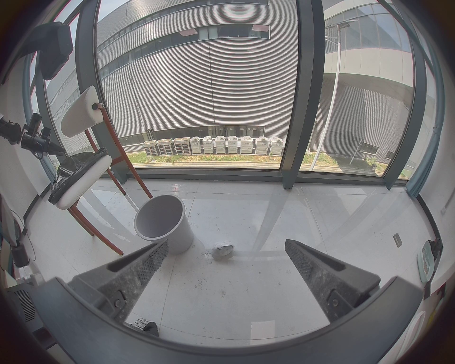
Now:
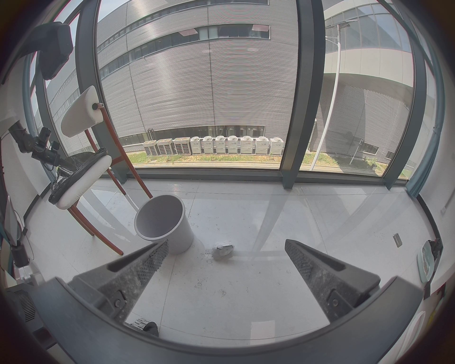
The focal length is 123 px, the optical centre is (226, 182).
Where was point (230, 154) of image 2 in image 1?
[230, 154]
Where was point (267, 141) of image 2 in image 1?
[267, 141]
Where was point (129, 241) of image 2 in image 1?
[129, 241]
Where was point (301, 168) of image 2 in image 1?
[300, 168]
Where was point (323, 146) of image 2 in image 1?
[322, 146]
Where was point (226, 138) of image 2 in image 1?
[226, 138]
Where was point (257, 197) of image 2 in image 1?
[257, 197]
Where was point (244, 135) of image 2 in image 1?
[244, 135]
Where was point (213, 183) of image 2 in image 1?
[213, 183]
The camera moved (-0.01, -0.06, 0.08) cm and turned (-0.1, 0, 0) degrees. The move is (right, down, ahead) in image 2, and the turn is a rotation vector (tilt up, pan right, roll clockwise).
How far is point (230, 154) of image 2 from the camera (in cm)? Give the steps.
Match in image 1: (230, 154)
Lens distortion: small
Without the rotation = (230, 154) rotated by (0.1, 0, 0) degrees = (230, 154)
Parallax in x = 230 - 230 = 0 px, too small to triangulate
Estimated depth: about 92.0 cm
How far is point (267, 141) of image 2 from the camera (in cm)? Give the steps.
Match in image 1: (267, 141)
Lens distortion: small
Without the rotation = (267, 141) rotated by (0.1, 0, 0) degrees = (267, 141)
Parallax in x = 267 - 267 = 0 px, too small to triangulate
Estimated depth: about 82.8 cm
